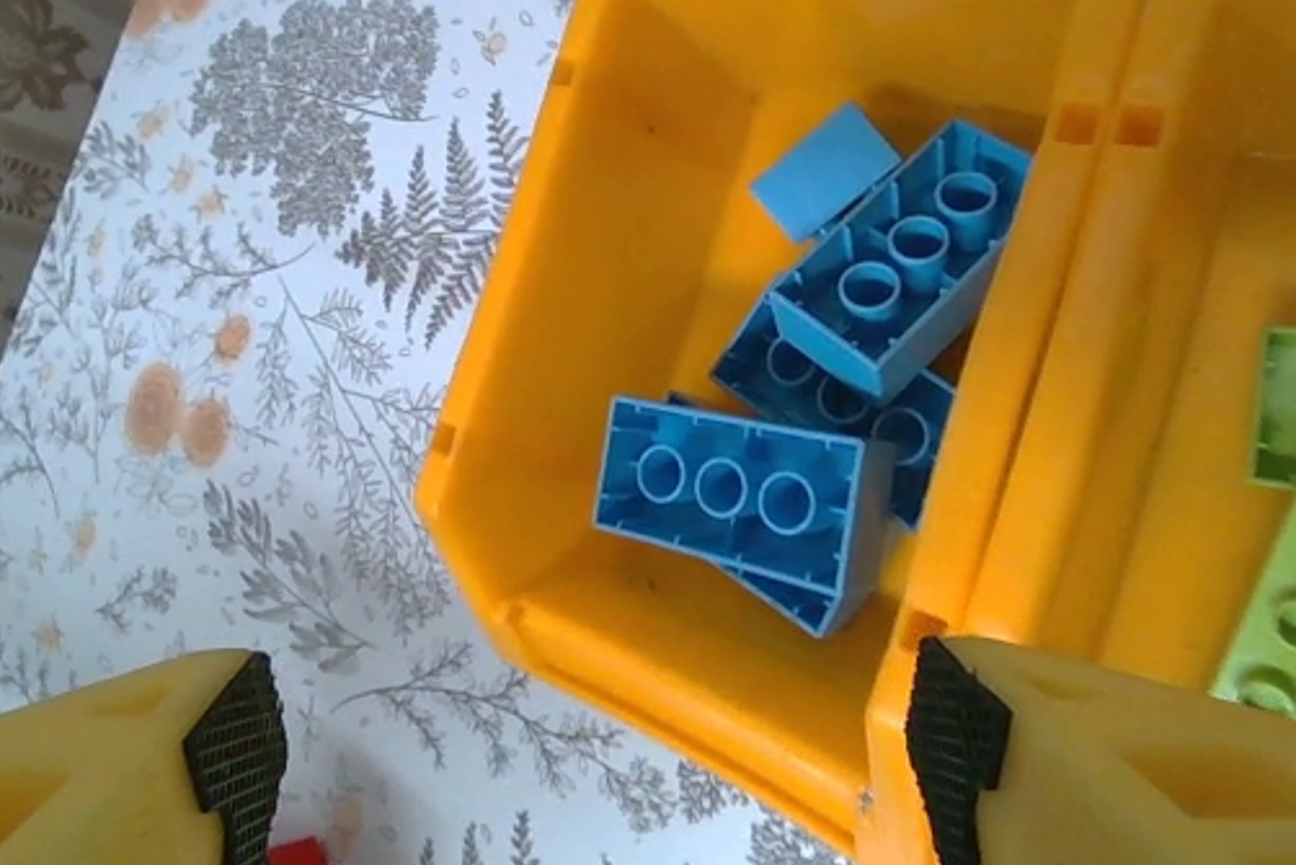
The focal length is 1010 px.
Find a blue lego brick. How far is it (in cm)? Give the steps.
Position in the image: (842, 158)
Opposite edges: (773, 218), (877, 129)
Size in the image = √((877 − 773)² + (218 − 129)²) = 137 px
Physical size ≈ 3.1 cm
Depth = focal length × physical size / size in the image = 1010 × 3.1 / 137 = 22.9 cm
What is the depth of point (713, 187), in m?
0.281
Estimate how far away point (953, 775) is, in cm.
8.5
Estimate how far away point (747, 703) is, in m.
0.215
